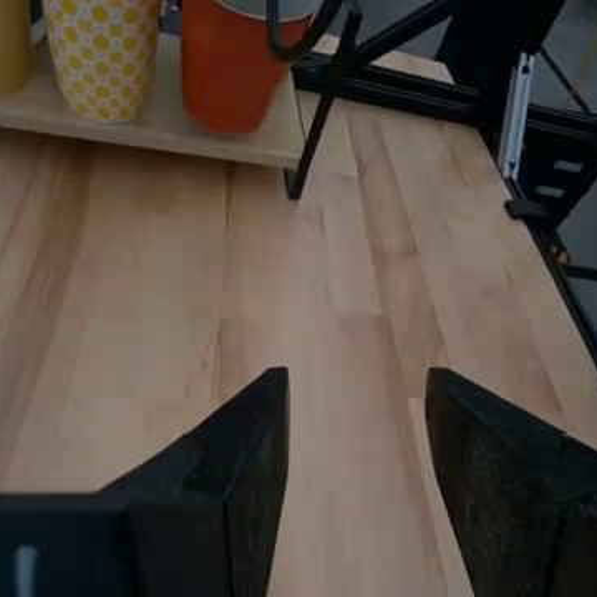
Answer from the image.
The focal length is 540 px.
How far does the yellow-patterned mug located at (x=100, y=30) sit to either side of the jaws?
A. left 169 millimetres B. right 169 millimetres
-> A
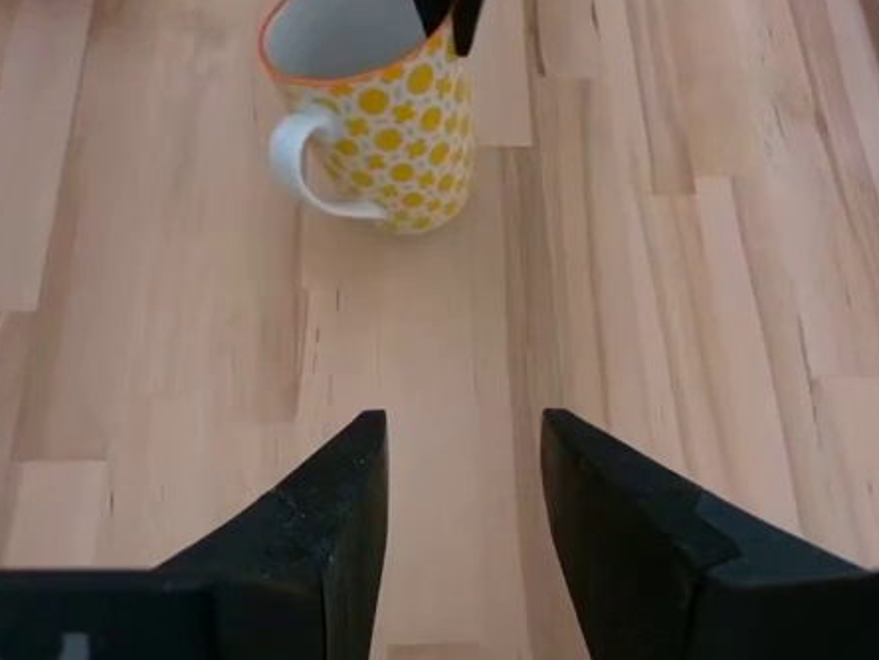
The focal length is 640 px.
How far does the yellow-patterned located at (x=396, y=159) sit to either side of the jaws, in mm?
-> Left 18 millimetres
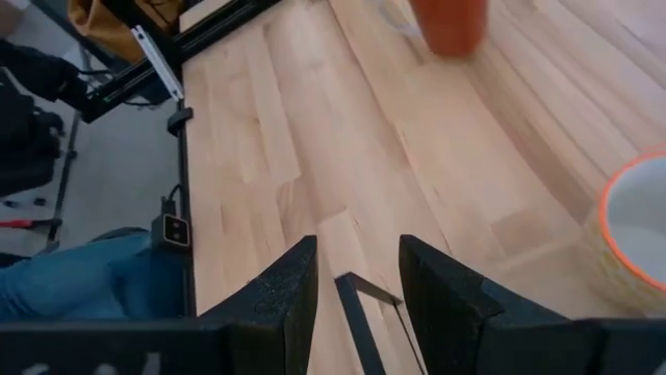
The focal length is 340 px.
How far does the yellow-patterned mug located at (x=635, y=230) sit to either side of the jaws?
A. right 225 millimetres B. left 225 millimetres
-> A
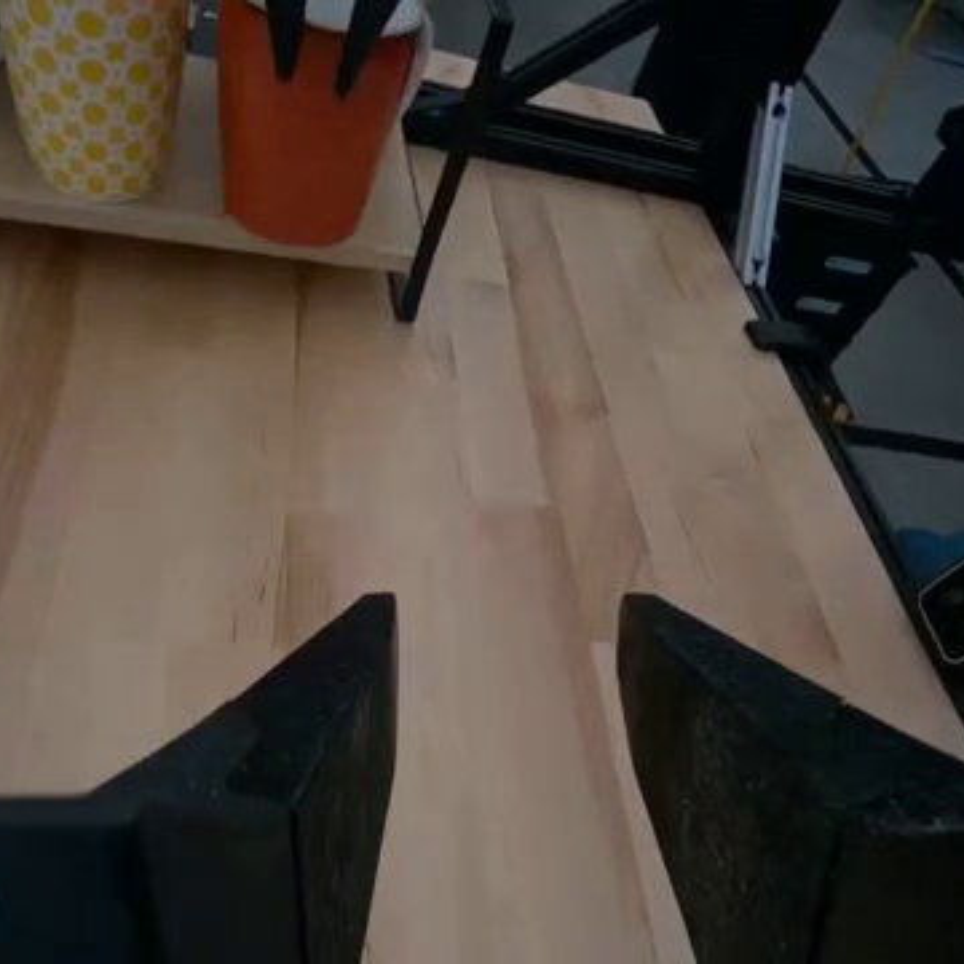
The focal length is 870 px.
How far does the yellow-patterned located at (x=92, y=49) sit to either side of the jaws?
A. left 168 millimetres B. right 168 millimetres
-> A
